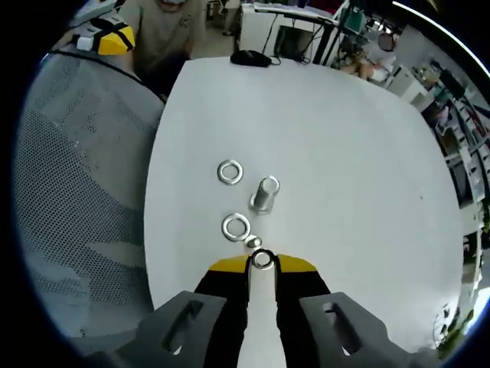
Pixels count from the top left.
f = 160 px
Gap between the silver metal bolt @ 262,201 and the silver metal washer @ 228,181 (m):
0.027 meters
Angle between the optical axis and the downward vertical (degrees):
23 degrees
